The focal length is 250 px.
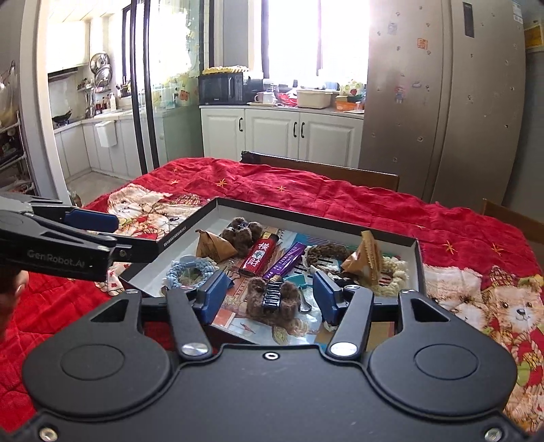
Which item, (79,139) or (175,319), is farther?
(79,139)

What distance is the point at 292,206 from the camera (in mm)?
467

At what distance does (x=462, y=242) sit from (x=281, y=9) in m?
2.38

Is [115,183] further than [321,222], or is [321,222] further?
[115,183]

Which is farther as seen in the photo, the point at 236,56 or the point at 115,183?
the point at 115,183

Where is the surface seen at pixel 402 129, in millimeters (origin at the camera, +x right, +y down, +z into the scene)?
(671, -428, 1116)

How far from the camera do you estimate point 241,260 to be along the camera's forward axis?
1.079ft

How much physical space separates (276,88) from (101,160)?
2.46m

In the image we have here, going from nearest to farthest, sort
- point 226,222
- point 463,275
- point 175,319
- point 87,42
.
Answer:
point 175,319
point 463,275
point 226,222
point 87,42

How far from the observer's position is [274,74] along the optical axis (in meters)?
2.07

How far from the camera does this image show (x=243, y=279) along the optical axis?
0.985 ft

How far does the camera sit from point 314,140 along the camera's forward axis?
1.72 meters

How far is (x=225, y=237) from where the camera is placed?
1.097 feet

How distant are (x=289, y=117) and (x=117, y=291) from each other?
1.68 m

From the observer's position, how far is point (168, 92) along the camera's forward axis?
178.9 centimetres

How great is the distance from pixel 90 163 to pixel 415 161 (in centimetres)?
384.0

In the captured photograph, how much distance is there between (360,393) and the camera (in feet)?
0.13

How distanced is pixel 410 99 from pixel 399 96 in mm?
57

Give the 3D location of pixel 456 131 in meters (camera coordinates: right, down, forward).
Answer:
(0.938, -0.414, 0.976)

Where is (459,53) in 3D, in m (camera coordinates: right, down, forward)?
(0.924, -0.786, 0.782)

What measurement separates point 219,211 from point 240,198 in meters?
0.09

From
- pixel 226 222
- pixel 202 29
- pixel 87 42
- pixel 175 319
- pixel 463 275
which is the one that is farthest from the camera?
pixel 87 42

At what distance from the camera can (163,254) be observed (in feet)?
1.03
